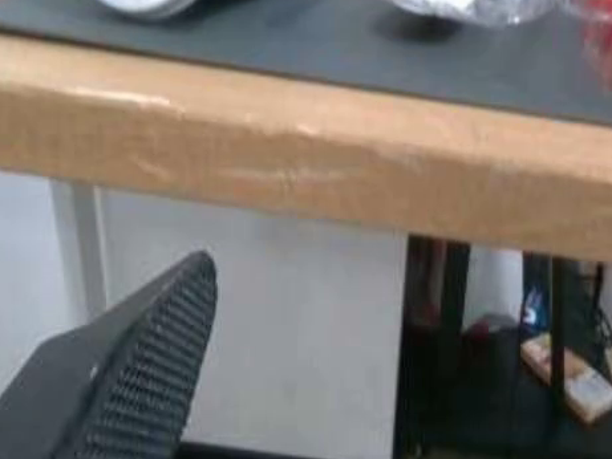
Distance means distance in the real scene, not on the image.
Question: Straight-line distance, pixel (556, 332) to pixel (77, 128)?
Answer: 38.4 inches.

Question: For this image, determine the depth of pixel (77, 128).
Answer: 7.9 inches.

Question: What's the depth of pixel (64, 219) in this frame?
Answer: 34.8 inches.

